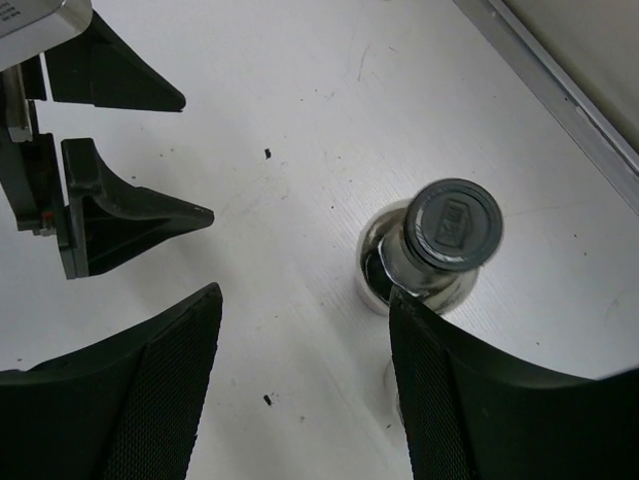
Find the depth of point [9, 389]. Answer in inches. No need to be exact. 2 inches
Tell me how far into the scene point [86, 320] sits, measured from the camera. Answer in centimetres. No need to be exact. 39 centimetres
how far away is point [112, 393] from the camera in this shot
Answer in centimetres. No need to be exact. 7 centimetres
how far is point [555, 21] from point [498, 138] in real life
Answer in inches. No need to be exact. 5 inches
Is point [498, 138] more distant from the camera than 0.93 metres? No
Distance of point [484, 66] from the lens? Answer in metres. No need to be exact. 0.40 metres
